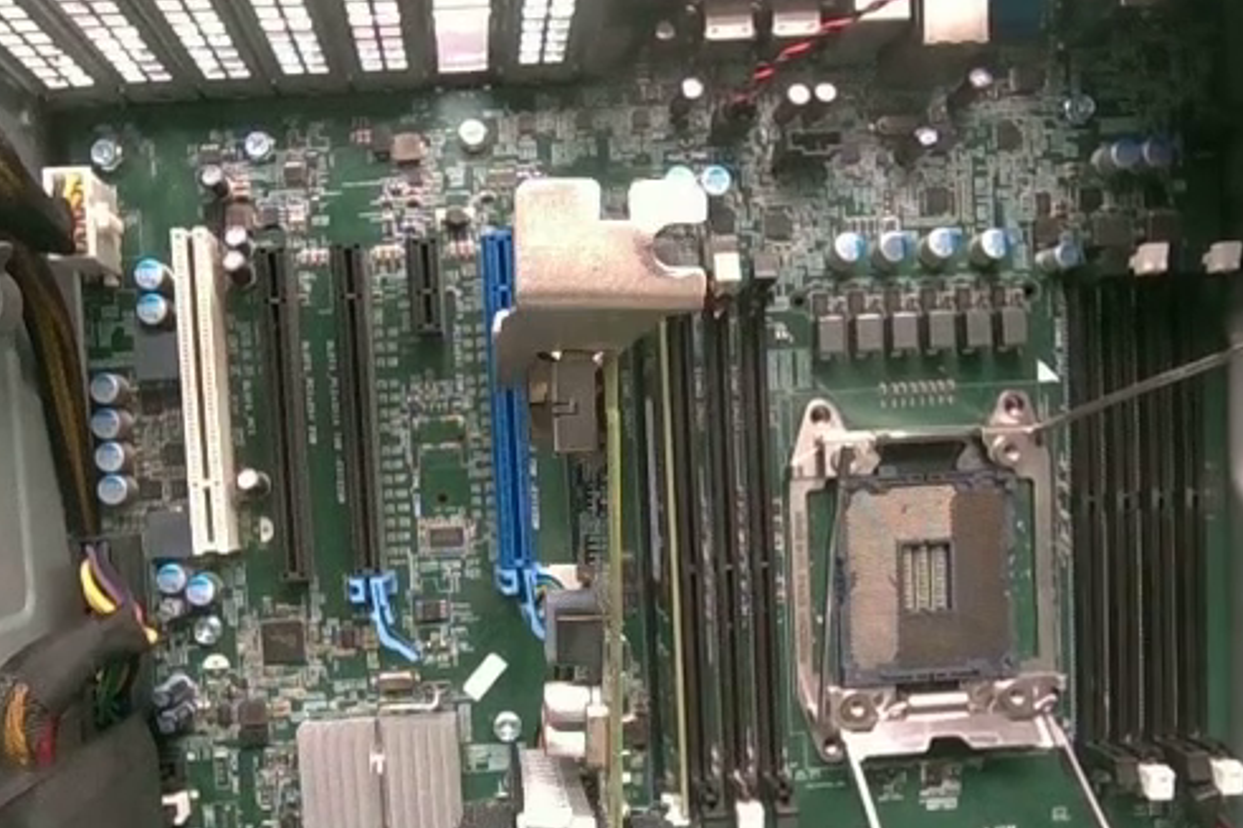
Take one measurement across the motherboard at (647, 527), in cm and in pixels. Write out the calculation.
Real size: about 31.3 cm
Endpoints: (113, 539), (1221, 515)
Size in pixels = sqrt((1221 - 113)^2 + (539 - 515)^2) = 1108 px
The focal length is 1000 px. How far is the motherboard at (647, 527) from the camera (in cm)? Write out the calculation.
Depth = focal length * real size / size in pixels = 1000 * 31.3 / 1108 = 28.2 cm
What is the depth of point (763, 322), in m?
0.28
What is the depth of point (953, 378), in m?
0.28
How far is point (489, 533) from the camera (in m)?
0.28
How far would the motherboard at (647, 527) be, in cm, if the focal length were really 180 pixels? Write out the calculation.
Depth = focal length * real size / size in pixels = 180 * 31.3 / 1108 = 5.1 cm
